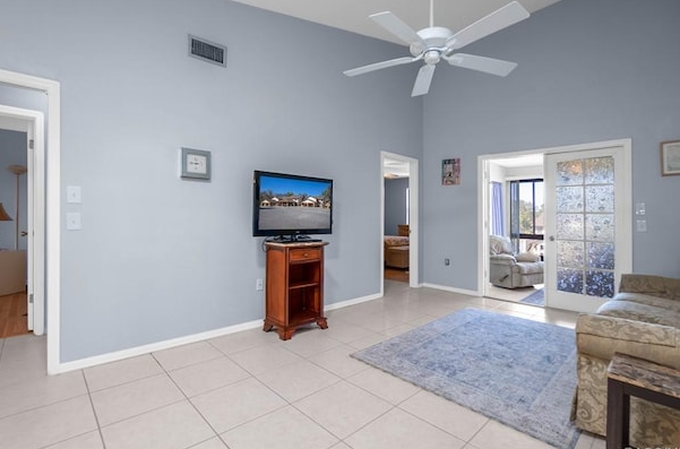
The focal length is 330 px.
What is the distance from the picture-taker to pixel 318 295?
342 cm

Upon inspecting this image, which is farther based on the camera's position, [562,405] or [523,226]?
[523,226]

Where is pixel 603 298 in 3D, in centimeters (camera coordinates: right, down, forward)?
(316, 88, 390)

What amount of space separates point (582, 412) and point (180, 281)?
3.03 metres

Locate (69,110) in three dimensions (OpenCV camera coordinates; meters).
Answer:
(-1.99, -0.84, 2.48)

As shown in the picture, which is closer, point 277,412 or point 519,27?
point 277,412

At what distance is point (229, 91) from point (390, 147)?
2.45 meters

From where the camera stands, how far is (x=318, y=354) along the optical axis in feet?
9.17

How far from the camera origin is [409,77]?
5.14 metres

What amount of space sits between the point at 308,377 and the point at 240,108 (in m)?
2.57

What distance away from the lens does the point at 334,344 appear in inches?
119

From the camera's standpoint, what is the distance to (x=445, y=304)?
4334 mm

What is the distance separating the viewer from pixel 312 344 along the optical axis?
3.02 metres

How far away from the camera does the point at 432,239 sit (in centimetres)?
536

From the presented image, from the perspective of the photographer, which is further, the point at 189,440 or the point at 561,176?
the point at 561,176

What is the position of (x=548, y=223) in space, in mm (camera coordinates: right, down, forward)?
(2734, -13, 4293)

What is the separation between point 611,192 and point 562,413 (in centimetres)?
306

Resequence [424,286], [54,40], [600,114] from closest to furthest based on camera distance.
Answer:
[54,40], [600,114], [424,286]

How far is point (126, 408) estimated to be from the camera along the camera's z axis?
2.01 meters

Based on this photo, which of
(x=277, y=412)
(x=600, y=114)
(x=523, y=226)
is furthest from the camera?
(x=523, y=226)

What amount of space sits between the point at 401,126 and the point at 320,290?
294cm

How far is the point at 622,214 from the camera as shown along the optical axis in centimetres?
369

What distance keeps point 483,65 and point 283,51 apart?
218cm
